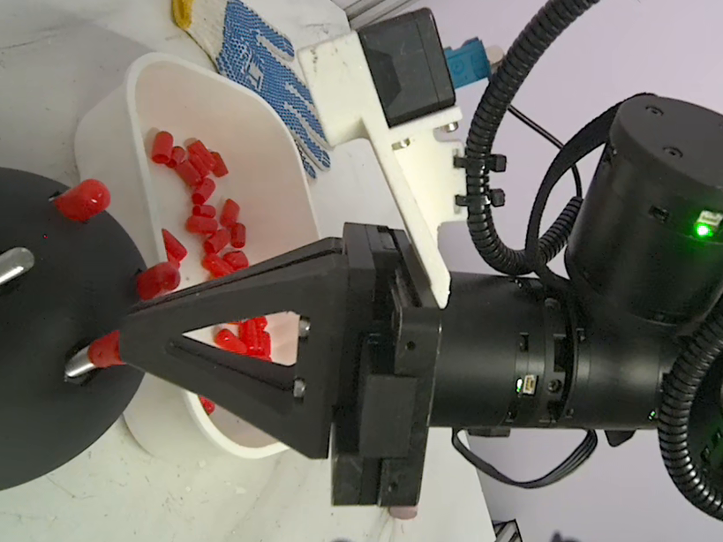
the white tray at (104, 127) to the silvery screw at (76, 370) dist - 7.6 inches
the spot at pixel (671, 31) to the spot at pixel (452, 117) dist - 26.4 inches
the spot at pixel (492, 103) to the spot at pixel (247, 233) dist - 13.5 inches
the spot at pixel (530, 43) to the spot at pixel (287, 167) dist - 13.1 inches
